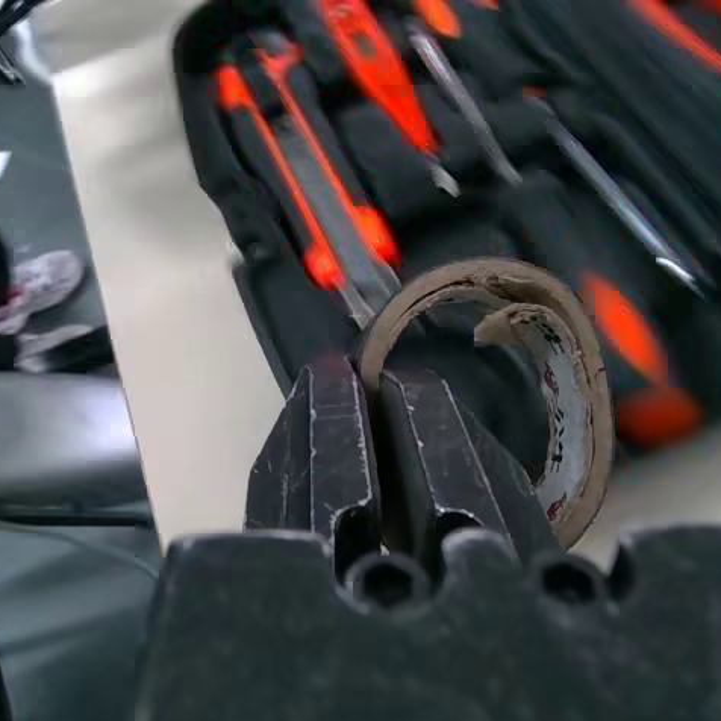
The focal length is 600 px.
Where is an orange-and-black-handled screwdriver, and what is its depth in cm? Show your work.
Position in the image: (370, 56)
Edges: (375, 104), (410, 82)
Size in the image = √((410 - 375)² + (104 - 82)²) = 41 px
Actual size ≈ 1.6 cm
Distance from the camera = focal length · actual size / size in the image = 600 · 1.6 / 41 = 23.4 cm
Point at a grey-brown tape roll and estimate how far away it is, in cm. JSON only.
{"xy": [535, 314], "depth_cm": 12.0}
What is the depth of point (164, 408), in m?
0.21
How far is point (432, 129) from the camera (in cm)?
21.6
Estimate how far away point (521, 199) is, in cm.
19.6
